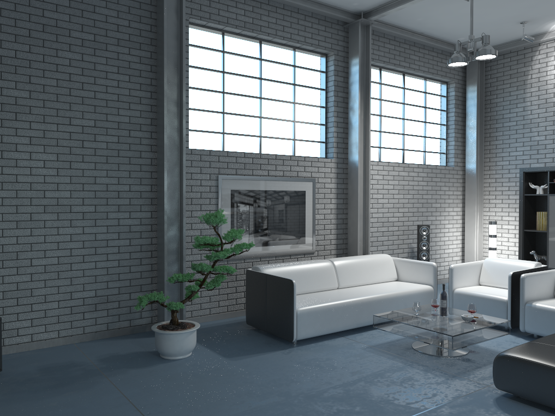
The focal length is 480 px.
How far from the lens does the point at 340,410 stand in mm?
3295

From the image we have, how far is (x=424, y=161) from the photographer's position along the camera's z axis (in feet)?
27.0

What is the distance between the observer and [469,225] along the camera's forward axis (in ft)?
27.5

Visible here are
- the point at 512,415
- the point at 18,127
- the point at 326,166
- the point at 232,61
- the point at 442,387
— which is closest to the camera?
the point at 512,415

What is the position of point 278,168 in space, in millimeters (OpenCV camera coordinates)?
(7, -512, 6225)

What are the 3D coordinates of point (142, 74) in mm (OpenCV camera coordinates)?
(-1441, -1430, 5175)

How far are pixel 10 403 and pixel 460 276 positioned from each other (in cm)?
478

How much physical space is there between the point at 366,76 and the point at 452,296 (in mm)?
3179

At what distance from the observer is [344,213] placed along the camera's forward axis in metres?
6.91

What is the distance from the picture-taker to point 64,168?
15.5 ft

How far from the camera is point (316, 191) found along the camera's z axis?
6600 millimetres

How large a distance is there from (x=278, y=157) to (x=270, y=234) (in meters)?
0.99

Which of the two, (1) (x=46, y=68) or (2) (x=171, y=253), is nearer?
(1) (x=46, y=68)

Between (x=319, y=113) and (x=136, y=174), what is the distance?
114 inches

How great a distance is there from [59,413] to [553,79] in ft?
26.0

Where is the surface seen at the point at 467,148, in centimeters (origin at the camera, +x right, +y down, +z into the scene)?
(330, -104, 838)

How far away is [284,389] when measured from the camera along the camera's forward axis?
3669mm

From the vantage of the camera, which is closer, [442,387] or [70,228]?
[442,387]

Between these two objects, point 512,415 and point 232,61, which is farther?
point 232,61

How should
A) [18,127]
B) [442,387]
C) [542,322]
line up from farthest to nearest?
1. [542,322]
2. [18,127]
3. [442,387]

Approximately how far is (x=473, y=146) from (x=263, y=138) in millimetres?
4063

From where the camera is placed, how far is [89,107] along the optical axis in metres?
4.86

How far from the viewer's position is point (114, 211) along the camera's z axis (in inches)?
198
